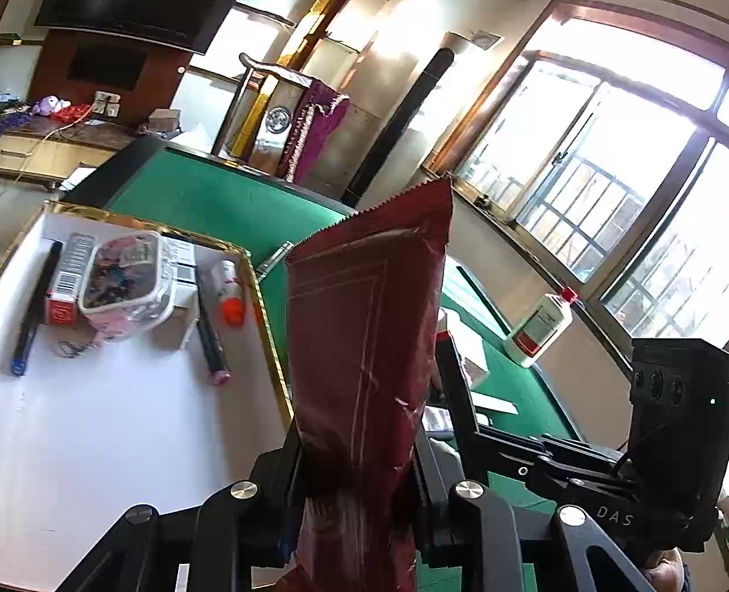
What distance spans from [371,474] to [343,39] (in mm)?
2219

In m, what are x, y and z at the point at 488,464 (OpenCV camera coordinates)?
(0.070, 0.091, 0.169)

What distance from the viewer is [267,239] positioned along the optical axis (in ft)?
1.62

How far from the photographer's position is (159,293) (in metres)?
0.22

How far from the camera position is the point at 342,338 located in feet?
0.28

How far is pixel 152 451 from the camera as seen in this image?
176mm

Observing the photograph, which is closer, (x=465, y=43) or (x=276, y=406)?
(x=276, y=406)

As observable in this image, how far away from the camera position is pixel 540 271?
1442 mm

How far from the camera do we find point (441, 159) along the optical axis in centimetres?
211.2

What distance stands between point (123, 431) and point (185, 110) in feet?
7.11

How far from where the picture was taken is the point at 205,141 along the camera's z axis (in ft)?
5.67

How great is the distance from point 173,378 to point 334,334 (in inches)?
7.96

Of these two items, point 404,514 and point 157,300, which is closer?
point 404,514

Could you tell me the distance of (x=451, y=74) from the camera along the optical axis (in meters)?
1.68

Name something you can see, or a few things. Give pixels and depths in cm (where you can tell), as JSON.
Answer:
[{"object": "dark red snack packet", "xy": [367, 320], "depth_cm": 8.2}, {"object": "clear pouch", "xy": [127, 280]}, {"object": "white gold-rimmed tray", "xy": [64, 453], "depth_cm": 13.4}, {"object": "white bottle", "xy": [540, 326], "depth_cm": 61.3}]

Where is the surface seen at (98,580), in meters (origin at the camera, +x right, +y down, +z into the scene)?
(-0.052, 0.053, 0.035)

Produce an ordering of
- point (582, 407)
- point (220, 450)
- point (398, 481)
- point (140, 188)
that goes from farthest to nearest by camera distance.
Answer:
point (582, 407)
point (140, 188)
point (220, 450)
point (398, 481)

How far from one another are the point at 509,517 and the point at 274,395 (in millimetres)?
200
